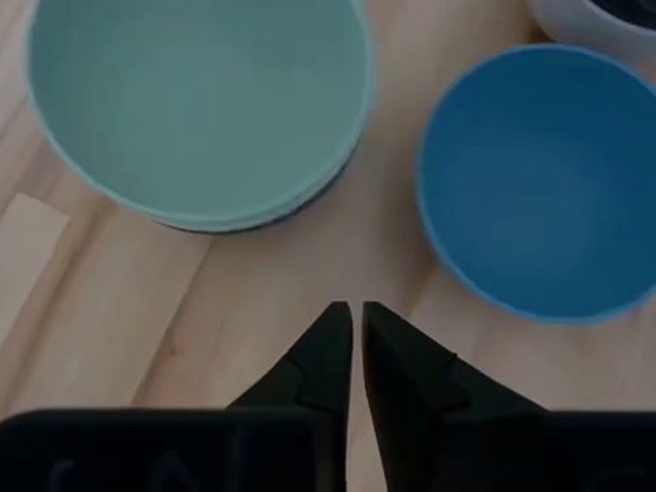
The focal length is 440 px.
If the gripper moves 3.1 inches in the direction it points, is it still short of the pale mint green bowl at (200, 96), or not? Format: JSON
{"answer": true}
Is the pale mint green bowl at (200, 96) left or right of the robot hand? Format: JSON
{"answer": "left"}
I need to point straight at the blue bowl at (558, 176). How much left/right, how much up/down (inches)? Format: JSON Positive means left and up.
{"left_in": -5.8, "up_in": 0.1}
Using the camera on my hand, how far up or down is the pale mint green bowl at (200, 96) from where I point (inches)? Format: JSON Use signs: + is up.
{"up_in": 2.1}
